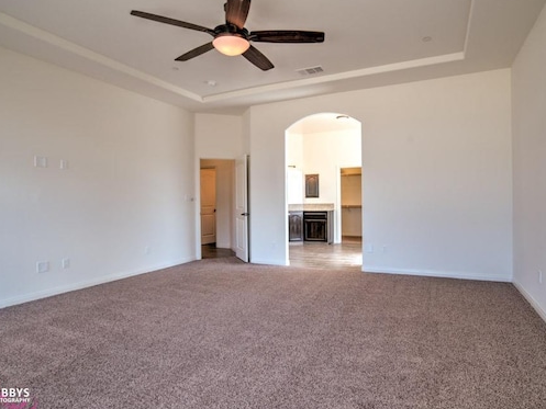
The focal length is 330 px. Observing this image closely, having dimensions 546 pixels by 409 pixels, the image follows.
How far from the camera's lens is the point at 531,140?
3.39 meters

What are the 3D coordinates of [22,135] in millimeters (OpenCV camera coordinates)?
(-2947, -819, 4035)

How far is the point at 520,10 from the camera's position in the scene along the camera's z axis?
117 inches

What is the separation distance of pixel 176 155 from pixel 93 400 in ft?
15.8

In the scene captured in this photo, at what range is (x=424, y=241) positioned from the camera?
4911 millimetres

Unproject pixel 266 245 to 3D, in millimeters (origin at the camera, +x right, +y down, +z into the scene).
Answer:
(-111, 750, 6155)

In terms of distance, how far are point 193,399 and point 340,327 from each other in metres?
1.49

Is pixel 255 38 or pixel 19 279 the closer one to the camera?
pixel 255 38

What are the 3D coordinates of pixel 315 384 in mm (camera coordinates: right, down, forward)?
(274, 1135, 2099)

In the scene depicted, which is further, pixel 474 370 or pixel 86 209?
pixel 86 209

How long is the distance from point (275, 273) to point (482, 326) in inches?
118

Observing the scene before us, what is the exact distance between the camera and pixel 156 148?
232 inches

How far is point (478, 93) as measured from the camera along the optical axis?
4.51 metres

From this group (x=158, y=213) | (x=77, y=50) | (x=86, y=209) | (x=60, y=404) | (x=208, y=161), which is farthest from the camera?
(x=208, y=161)

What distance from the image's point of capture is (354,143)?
863 cm

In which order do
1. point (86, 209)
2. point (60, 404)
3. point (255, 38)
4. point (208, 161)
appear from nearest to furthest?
point (60, 404) < point (255, 38) < point (86, 209) < point (208, 161)

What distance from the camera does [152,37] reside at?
12.3 feet

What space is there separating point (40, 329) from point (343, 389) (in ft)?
9.26

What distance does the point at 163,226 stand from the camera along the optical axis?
6042 mm

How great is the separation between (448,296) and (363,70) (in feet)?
10.5

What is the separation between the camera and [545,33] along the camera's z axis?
114 inches

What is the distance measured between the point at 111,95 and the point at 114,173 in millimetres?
1170

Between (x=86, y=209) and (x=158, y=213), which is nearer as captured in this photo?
(x=86, y=209)
